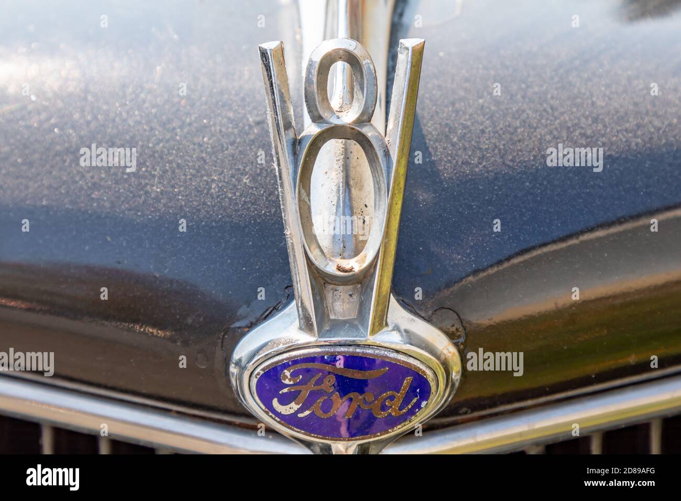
What is the depth value of the surface at (x=272, y=51) in inches? Just the number.
11.5
does the surface at (x=313, y=208) sit further than 20 inches away from the lens
(yes/no)
no
Tell me how far into the scene the chrome hood ornament at pixel (x=342, y=270) sits, measured from the camera. Measure in inches. Just the number.
12.1
What depth does the camera see the surface at (x=281, y=257) at in inches? Just the number.
12.7
Report the depth value at the ford oval badge. Measure in inches. Just the number.
12.5
